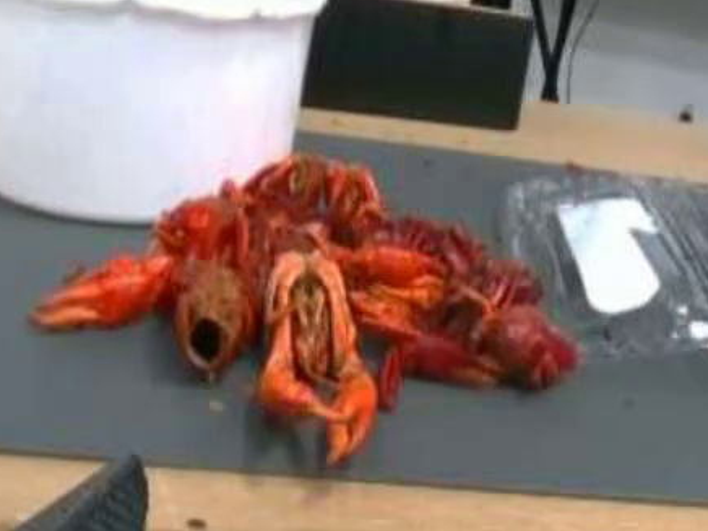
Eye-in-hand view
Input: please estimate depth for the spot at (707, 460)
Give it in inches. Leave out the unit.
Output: 11.8
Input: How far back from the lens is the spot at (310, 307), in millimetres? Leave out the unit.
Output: 321
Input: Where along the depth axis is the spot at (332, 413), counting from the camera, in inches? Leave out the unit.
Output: 10.3
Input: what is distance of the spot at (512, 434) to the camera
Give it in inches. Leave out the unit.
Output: 11.9
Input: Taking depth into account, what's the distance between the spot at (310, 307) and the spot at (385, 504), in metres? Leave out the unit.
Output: 0.080
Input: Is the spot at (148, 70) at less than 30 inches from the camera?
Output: Yes.
